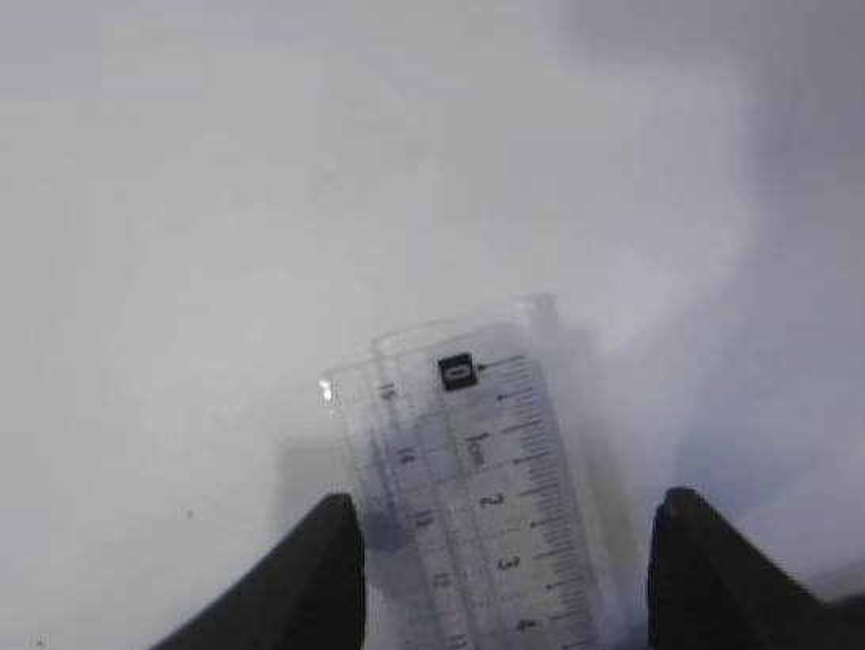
> In the gripper's frame, where vertically is the ruler compared with the gripper's line of pointing? Use centimetres.
up 0.5
